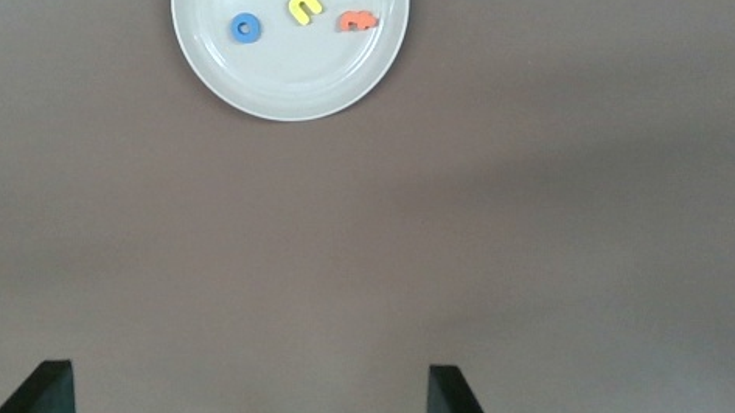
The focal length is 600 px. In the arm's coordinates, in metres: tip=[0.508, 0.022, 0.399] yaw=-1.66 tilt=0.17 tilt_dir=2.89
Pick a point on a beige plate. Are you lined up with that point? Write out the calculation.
Beige plate: pixel (289, 87)
Going straight down, the gripper lands at: (291, 104)
Error right in the picture ≈ -0.001 m
Error up in the picture ≈ 0.015 m
Picture right, in the arm's axes = (cos(yaw), sin(yaw)) = (cos(-1.66), sin(-1.66)) = (-0.089, -0.996)
Picture up, in the arm's axes = (-sin(yaw), cos(yaw)) = (0.996, -0.089)
Move = error right × picture right + error up × picture up = -0.001 × (-0.089, -0.996) + 0.015 × (0.996, -0.089) = (0.015, 0.000) m
Goal = tip + move = (0.508, 0.022) + (0.015, 0.000) = (0.523, 0.022) m
Distance to move = √(0.015² + 0.000²) = 0.015 m
Lined up (within 0.02 m)? 0.015 < 0.02, so yes
